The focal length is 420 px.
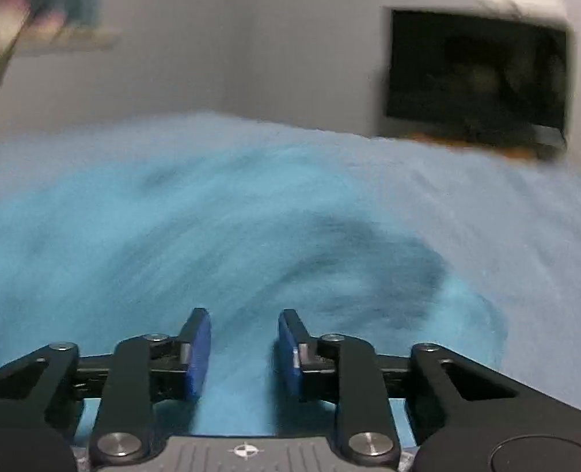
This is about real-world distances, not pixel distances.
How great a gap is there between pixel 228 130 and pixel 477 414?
0.77 m

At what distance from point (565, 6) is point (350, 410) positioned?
199.9 centimetres

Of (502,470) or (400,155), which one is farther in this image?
(400,155)

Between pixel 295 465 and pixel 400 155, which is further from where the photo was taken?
pixel 400 155

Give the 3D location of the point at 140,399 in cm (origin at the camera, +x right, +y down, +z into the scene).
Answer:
(-2.6, 3.0, 7.1)

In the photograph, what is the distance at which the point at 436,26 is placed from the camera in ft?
5.33

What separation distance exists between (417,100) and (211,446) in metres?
1.90

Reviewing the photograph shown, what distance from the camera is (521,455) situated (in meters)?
0.05

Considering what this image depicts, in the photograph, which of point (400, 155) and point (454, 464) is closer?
point (454, 464)

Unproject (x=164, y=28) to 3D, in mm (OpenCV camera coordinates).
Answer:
(-758, -1287, 2366)

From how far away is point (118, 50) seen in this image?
2.19 m

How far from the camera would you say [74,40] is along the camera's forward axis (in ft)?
6.44

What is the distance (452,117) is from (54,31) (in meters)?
2.03

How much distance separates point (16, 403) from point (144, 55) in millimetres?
2664

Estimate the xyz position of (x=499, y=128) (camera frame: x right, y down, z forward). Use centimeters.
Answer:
(88.5, -43.3, 161.5)

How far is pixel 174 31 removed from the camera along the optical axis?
7.938 feet

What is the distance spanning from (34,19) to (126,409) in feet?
8.29

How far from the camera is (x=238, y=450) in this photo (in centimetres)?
6.1

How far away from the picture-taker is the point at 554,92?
1.44 m

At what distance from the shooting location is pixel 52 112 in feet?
6.54

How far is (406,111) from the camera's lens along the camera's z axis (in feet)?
5.90
